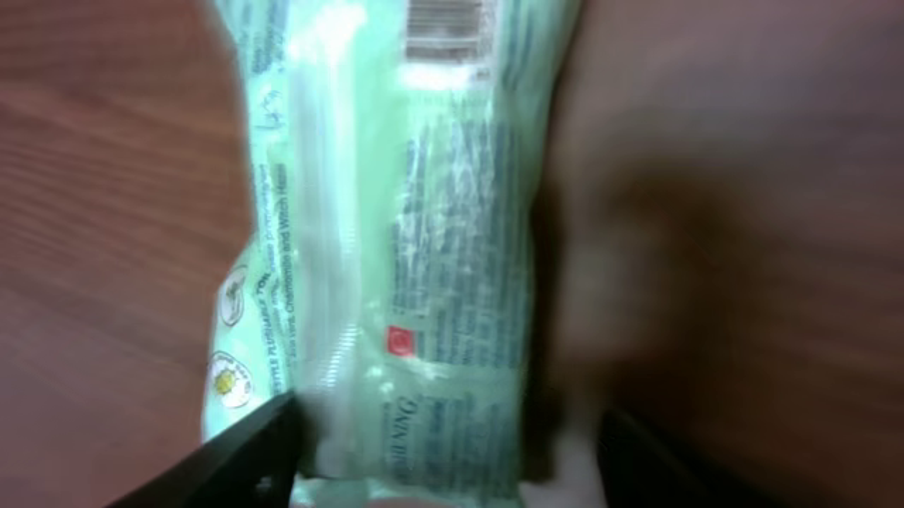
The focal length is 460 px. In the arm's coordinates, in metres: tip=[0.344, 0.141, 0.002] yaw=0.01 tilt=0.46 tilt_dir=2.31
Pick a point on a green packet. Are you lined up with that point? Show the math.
Green packet: pixel (375, 298)
Where the gripper would land: (446, 419)
Gap right in the picture: about -0.009 m
Gap up in the picture: about 0.027 m
Picture right, in the arm's axes = (cos(yaw), sin(yaw)) = (cos(0.01), sin(0.01)) = (1.000, 0.010)
Picture up, in the arm's axes = (-sin(yaw), cos(yaw)) = (-0.010, 1.000)
Move = gap right * picture right + gap up * picture up = -0.009 * (1.000, 0.010) + 0.027 * (-0.010, 1.000) = (-0.009, 0.027) m
Goal = tip + move = (0.344, 0.141) + (-0.009, 0.027) = (0.335, 0.168) m
Distance to move = sqrt((-0.009)^2 + 0.027^2) = 0.028 m
Lined up (within 0.02 m)? 0.028 >= 0.02, so no
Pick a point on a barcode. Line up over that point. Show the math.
Barcode: pixel (449, 35)
Where the gripper would land: (446, 419)
Gap right in the picture: about 0.004 m
Gap up in the picture: about 0.072 m
Picture right, in the arm's axes = (cos(yaw), sin(yaw)) = (cos(0.01), sin(0.01)) = (1.000, 0.010)
Picture up, in the arm's axes = (-sin(yaw), cos(yaw)) = (-0.010, 1.000)
Move = gap right * picture right + gap up * picture up = 0.004 * (1.000, 0.010) + 0.072 * (-0.010, 1.000) = (0.003, 0.072) m
Goal = tip + move = (0.344, 0.141) + (0.003, 0.072) = (0.347, 0.213) m
Distance to move = sqrt(0.003^2 + 0.072^2) = 0.072 m
Already lined up (within 0.02 m)? 0.072 >= 0.02, so no
